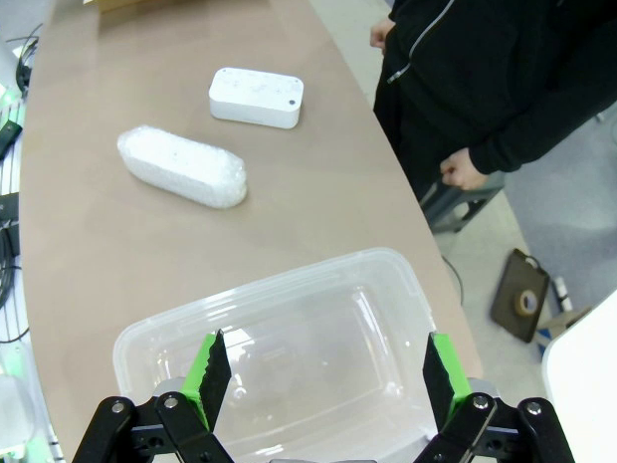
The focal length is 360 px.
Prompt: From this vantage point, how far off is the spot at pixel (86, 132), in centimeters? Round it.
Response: About 49cm.

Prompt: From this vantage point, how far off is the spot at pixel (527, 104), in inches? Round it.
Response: Estimated at 19in.

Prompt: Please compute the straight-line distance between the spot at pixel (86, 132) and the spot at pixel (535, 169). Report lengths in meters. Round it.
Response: Looks like 2.15m.

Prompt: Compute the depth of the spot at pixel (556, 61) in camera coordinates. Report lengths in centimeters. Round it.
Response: 40cm or so.

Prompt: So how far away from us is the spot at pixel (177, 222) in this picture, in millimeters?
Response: Looks like 466mm.

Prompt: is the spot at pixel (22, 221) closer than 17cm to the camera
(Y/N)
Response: N

